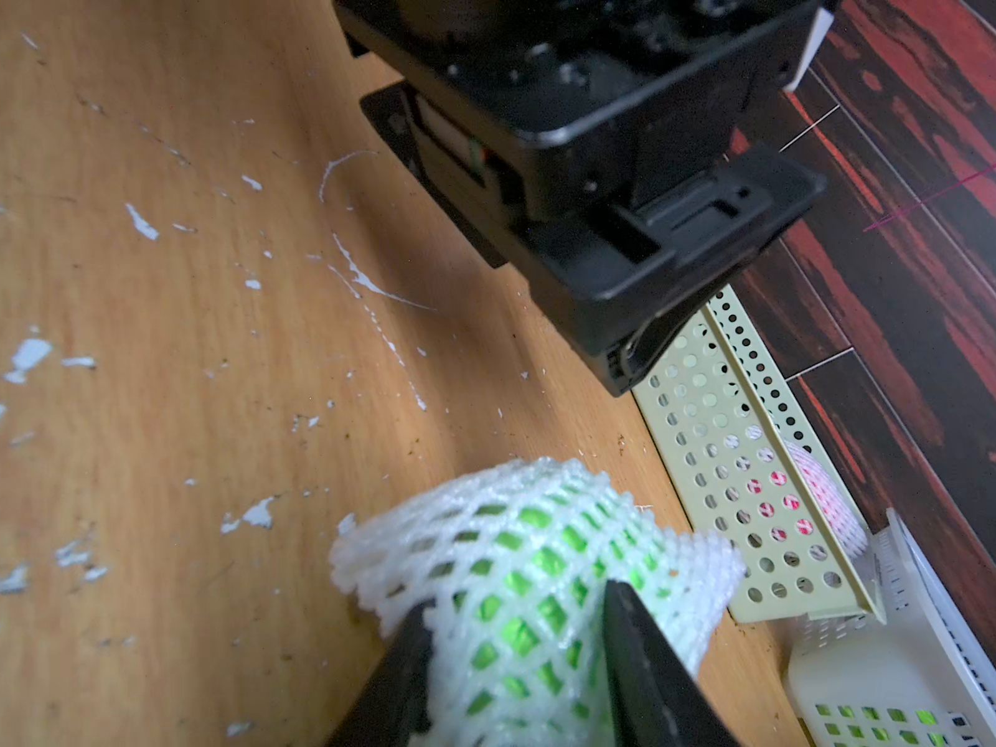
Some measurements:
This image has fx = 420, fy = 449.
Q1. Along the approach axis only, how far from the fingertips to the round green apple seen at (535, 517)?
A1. 0.012 m

